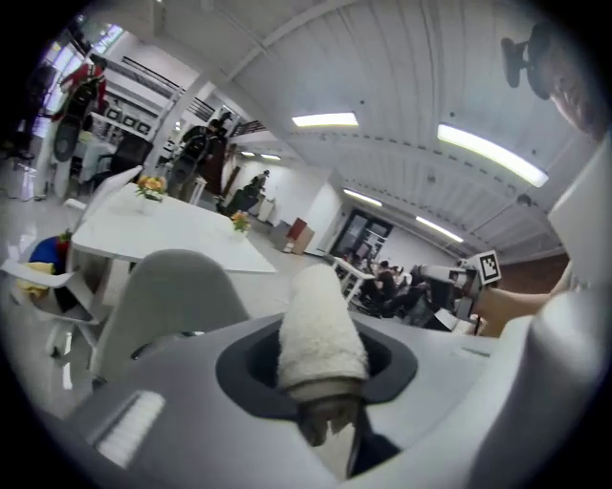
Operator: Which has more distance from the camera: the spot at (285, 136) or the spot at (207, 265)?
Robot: the spot at (285, 136)
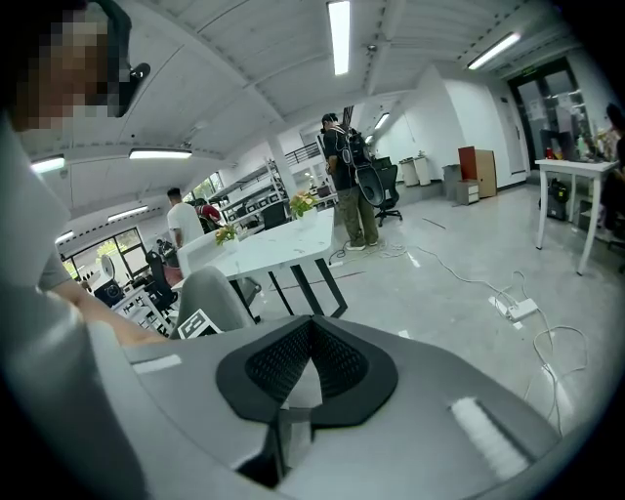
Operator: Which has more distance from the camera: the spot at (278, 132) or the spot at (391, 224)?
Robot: the spot at (278, 132)
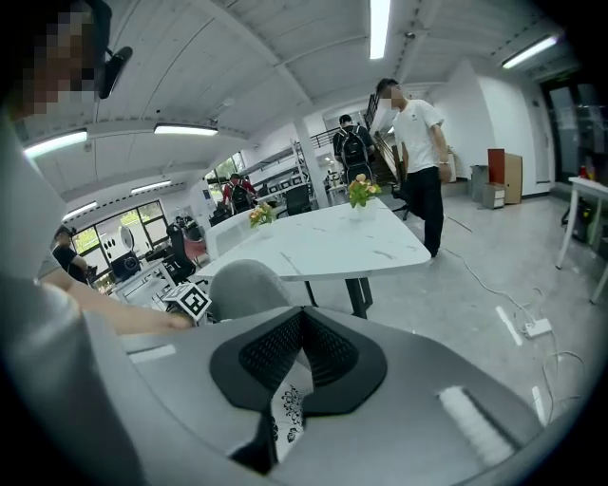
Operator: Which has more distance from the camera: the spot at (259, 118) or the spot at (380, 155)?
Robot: the spot at (380, 155)
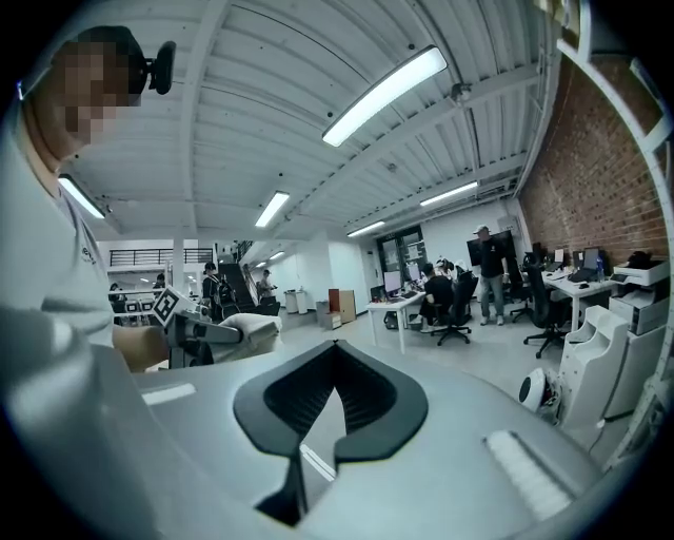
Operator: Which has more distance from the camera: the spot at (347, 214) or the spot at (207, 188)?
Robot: the spot at (347, 214)
